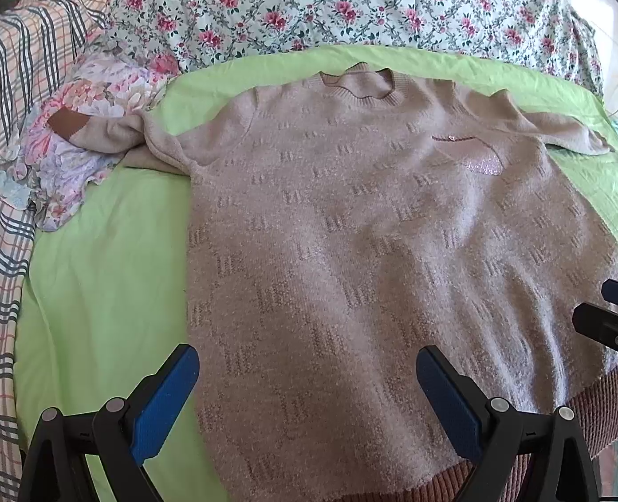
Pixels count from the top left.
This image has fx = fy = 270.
The green sheet seen at (104, 281) lies at a distance from the beige knit sweater seen at (370, 246) of about 0.267 meters.
Going straight from point (106, 350) to point (218, 388) covers 0.123 meters.
The direct distance between point (321, 154) and point (309, 165) works out to 0.023 meters.
The z-distance from the camera to the green sheet seen at (104, 281) is 0.230 meters.
The distance between the lens and the beige knit sweater seen at (370, 246) is 0.213 meters.
The 3D distance between point (163, 296) and point (359, 80) comes to 0.415 meters.
Point (359, 80) lies at roughly 0.381 meters from the camera.
